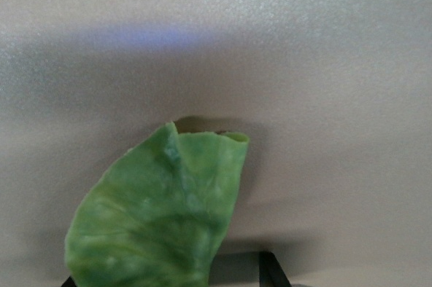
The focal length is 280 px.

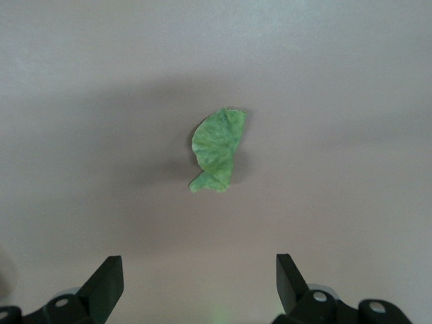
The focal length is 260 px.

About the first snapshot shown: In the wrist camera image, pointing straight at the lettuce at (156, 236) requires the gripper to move up.
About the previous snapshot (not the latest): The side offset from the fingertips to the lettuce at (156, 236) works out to 0.006 m left.
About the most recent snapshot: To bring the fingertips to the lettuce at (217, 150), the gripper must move 0.013 m right, 0.053 m up and 0.220 m forward.
